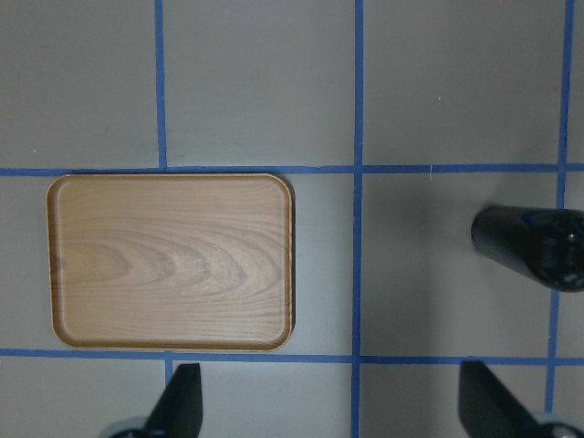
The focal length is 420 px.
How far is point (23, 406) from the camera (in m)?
0.566
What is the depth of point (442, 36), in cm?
49.8
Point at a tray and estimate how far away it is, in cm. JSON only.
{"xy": [167, 262], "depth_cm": 53.6}
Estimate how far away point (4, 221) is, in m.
0.544
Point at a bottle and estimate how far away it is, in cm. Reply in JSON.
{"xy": [538, 242], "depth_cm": 36.3}
